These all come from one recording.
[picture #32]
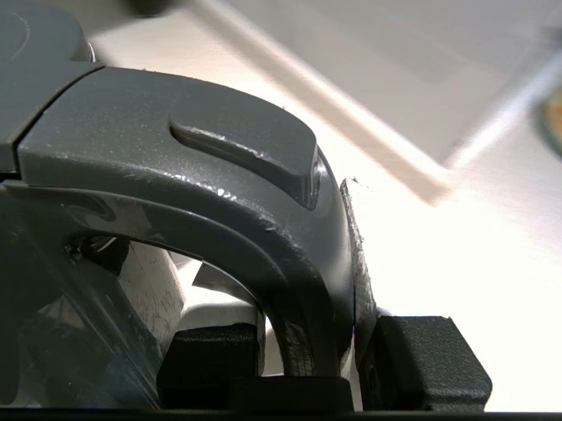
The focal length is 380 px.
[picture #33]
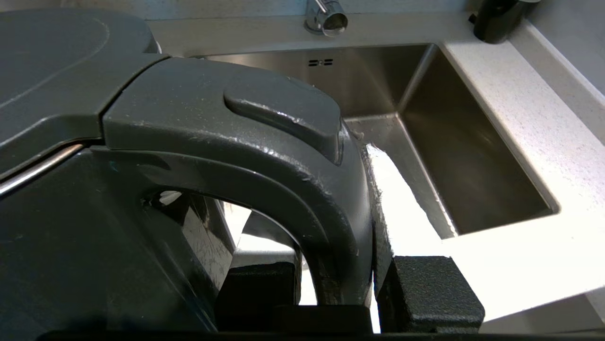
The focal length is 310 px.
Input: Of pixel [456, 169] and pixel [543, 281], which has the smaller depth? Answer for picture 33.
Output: pixel [543, 281]
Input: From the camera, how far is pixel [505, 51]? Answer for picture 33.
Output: 0.649 m
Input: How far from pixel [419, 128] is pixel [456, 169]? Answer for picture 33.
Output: 0.138 m
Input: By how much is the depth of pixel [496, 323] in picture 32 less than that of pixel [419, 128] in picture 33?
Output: 0.305 m
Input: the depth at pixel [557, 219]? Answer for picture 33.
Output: 0.439 m
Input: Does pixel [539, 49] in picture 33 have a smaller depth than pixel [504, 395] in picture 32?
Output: no
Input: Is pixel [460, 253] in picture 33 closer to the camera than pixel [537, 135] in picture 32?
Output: yes
